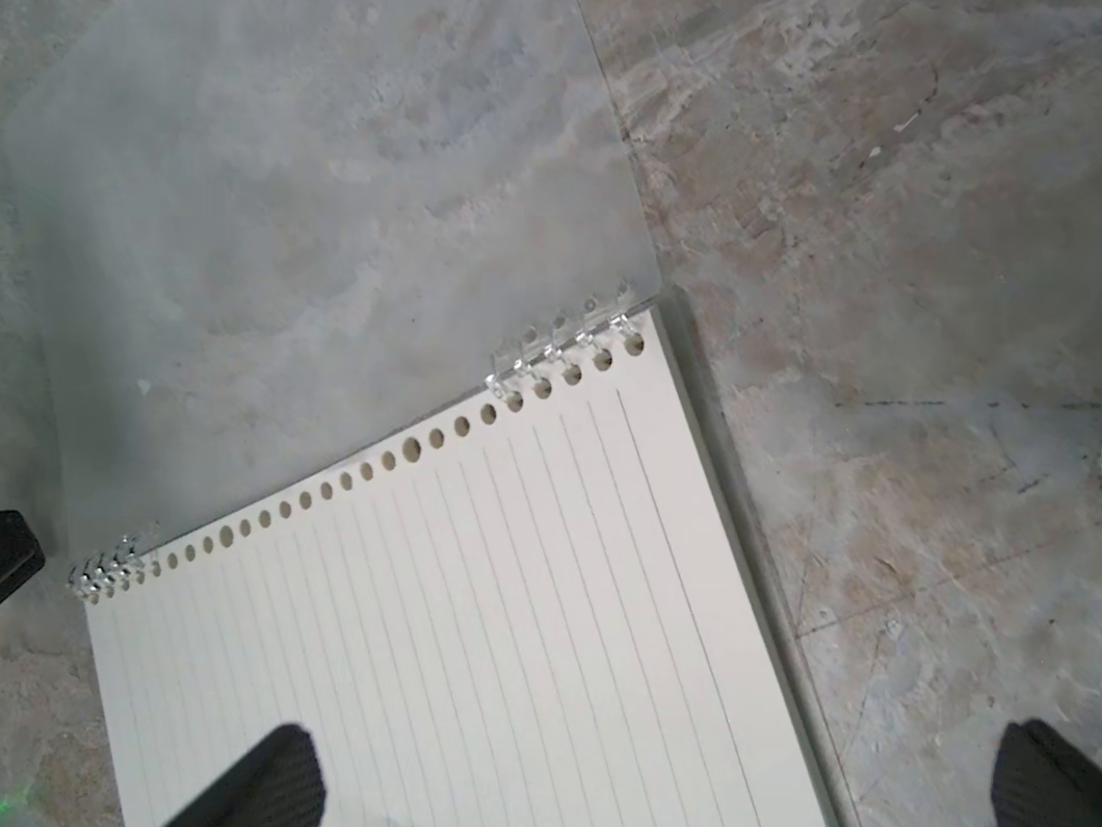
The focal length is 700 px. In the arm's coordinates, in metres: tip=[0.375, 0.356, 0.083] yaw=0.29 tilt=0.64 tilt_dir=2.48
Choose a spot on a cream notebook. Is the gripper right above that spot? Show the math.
Cream notebook: at (482, 601)
Spot straight below the gripper: (770, 614)
Error right in the picture ~ -0.081 m
Error up in the picture ~ -0.006 m
Picture right, in the arm's axes = (cos(yaw), sin(yaw)) = (cos(0.29), sin(0.29)) = (0.958, 0.286)
Picture up, in the arm's axes = (-sin(yaw), cos(yaw)) = (-0.286, 0.958)
Move = error right * picture right + error up * picture up = -0.081 * (0.958, 0.286) + (-0.006) * (-0.286, 0.958) = (-0.076, -0.029) m
New position = tip + move = (0.375, 0.356) + (-0.076, -0.029) = (0.299, 0.327) m
Length of the move = sqrt((-0.076)**2 + (-0.029)**2) = 0.081 m
Lined up (within 0.02 m)? 0.081 >= 0.02, so no
